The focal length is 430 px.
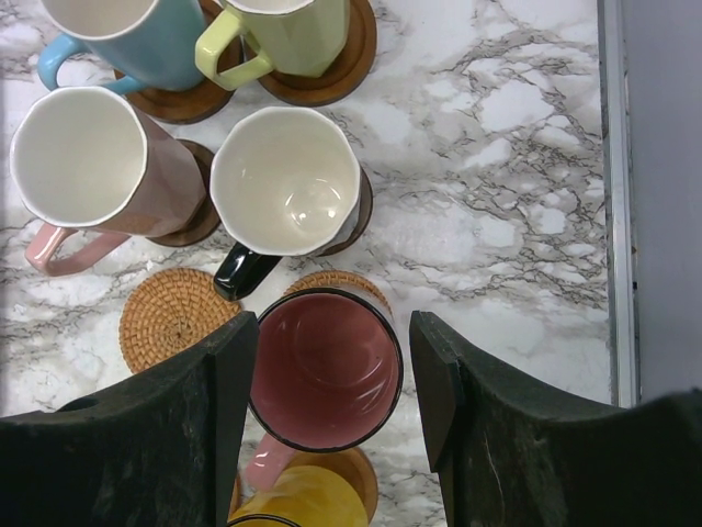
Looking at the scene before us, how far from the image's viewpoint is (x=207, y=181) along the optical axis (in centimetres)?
35.4

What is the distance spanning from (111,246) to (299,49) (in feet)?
0.625

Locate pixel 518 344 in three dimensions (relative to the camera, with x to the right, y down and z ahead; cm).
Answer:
(13.2, 6.3, 34.4)

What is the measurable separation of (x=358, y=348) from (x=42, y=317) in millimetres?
274

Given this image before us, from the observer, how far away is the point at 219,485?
0.104 meters

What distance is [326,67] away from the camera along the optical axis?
1.061 feet

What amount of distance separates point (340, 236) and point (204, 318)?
155 millimetres

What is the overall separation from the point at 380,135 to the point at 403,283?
12.3cm

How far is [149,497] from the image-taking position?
2.72 inches

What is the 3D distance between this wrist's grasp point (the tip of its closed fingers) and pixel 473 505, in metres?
0.079

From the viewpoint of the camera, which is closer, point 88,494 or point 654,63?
point 88,494

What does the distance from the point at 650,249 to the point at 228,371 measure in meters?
0.367

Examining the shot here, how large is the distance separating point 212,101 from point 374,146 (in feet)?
0.455

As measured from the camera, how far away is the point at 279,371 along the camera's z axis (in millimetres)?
286

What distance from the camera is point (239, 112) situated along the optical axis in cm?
36.2

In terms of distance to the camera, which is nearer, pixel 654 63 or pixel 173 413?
pixel 173 413

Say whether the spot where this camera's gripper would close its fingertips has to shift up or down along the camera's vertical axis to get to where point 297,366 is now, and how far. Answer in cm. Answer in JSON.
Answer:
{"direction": "down", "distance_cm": 5.8}

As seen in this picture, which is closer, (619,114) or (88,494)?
(88,494)

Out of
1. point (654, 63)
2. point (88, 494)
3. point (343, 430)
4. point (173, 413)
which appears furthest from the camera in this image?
point (654, 63)

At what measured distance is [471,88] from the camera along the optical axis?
351 mm

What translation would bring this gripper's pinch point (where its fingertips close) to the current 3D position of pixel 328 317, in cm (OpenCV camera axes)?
(-1.2, 2.2, 18.5)

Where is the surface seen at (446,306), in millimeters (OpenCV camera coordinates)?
(76, 33, 348)

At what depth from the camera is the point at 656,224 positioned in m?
0.346

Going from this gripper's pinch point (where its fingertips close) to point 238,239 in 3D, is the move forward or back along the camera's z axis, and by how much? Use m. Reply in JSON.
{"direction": "forward", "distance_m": 0.090}

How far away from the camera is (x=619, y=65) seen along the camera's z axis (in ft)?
1.142

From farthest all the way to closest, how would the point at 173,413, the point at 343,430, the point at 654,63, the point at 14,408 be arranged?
the point at 14,408 → the point at 654,63 → the point at 343,430 → the point at 173,413

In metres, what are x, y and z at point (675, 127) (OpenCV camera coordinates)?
(0.244, -0.104, 0.323)
